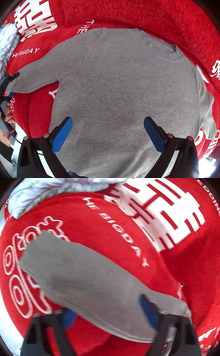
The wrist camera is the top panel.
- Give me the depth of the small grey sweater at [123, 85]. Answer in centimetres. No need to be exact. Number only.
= 16
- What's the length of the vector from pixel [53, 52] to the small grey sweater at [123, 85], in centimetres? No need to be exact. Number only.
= 24
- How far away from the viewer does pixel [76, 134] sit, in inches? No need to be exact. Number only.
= 5
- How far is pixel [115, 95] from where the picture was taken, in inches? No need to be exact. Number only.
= 6
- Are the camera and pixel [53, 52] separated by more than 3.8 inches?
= Yes.
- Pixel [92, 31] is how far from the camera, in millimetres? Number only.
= 194
